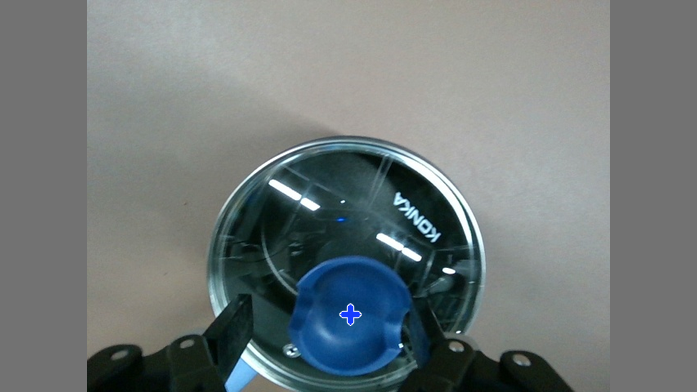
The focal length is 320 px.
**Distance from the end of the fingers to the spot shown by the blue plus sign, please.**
1.4 cm

